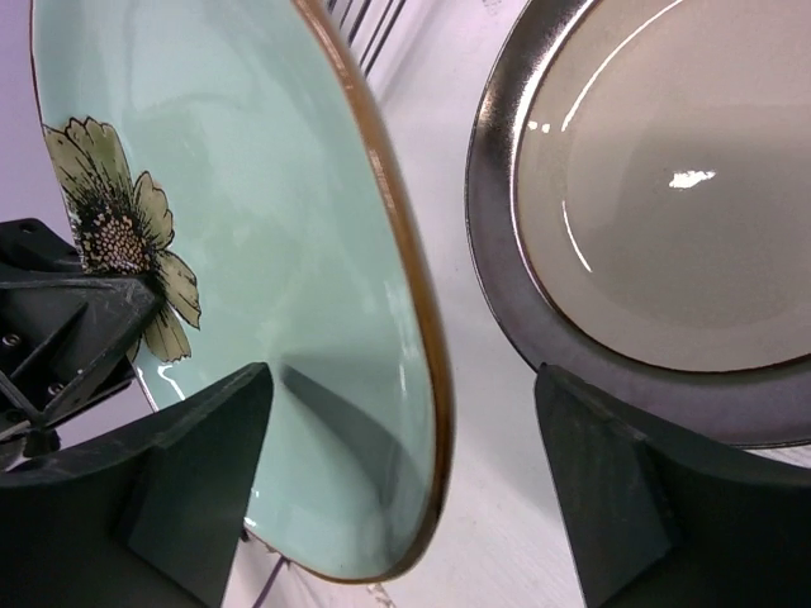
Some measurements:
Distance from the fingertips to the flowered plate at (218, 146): 8 centimetres.
